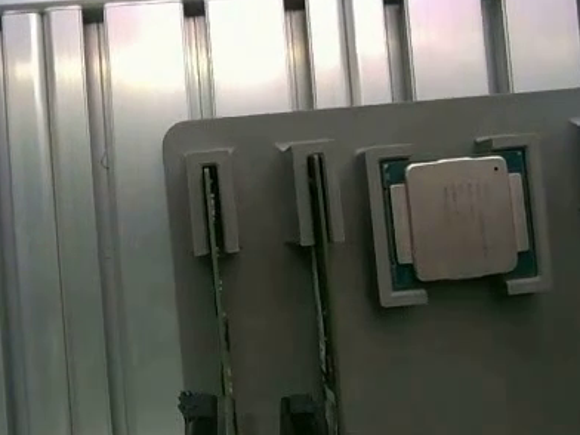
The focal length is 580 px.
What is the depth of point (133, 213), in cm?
22.3
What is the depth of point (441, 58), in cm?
23.1
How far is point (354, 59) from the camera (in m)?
0.231
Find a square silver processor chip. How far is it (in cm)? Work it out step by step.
Position in the image: (460, 201)
Edges: (456, 158), (467, 279)
Apparent size = sqrt((467 - 456)^2 + (279 - 158)^2) = 121 px
Physical size ≈ 4.3 cm
Depth = focal length * physical size / apparent size = 580 * 4.3 / 121 = 20.6 cm
